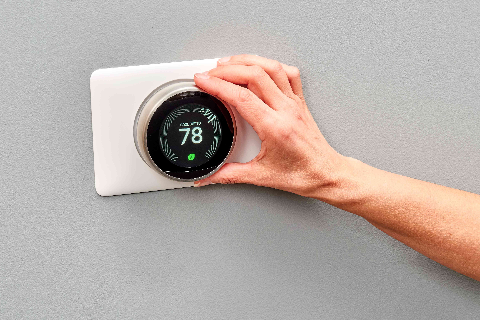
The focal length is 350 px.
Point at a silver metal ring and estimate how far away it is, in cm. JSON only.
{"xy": [151, 109], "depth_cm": 29.1}
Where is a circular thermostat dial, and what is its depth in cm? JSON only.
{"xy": [184, 132], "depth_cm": 29.7}
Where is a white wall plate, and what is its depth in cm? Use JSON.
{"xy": [120, 124], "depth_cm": 30.8}
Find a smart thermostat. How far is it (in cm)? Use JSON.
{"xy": [162, 128], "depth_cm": 29.2}
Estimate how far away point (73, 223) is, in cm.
32.7
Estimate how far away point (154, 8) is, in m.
0.30
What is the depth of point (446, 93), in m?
0.36
